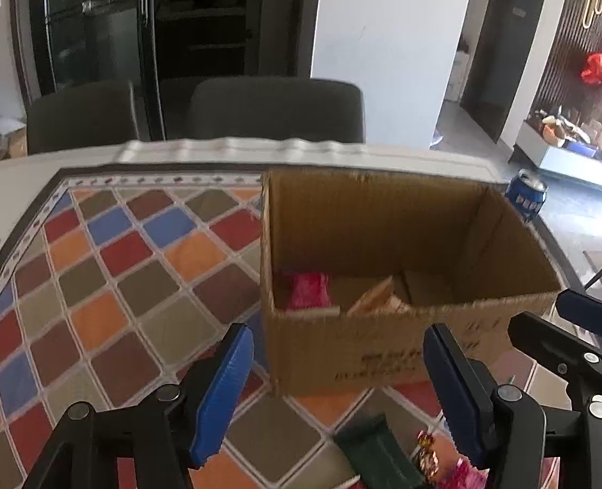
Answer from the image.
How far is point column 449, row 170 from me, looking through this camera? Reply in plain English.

Somewhere near 598 mm.

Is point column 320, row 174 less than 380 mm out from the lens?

Yep.

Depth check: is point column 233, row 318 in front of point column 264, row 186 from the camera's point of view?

Nope.

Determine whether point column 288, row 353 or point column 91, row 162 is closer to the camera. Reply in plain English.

That's point column 288, row 353.

